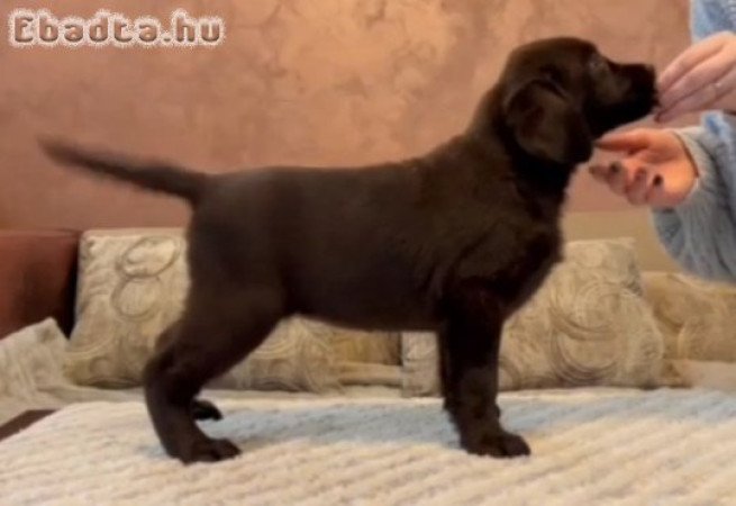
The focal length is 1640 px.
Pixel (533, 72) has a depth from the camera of 143.0 centimetres.
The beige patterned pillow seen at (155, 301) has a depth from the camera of 239.2 centimetres.
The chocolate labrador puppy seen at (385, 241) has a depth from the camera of 136.9 centimetres.
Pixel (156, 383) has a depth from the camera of 136.1 centimetres.
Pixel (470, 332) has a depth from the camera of 137.0 centimetres.
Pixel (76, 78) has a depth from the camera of 283.1 centimetres.
